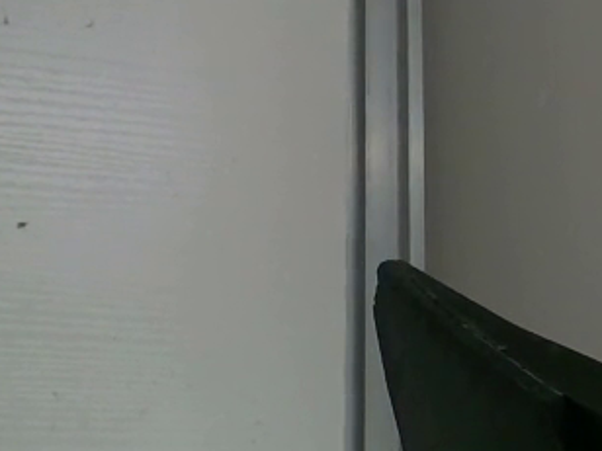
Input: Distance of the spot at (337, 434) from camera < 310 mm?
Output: no
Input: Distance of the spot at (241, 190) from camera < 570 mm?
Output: yes
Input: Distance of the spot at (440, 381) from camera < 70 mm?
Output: no
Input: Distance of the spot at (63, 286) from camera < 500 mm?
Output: yes
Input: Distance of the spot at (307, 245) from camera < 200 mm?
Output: no
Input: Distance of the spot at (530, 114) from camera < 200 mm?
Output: no
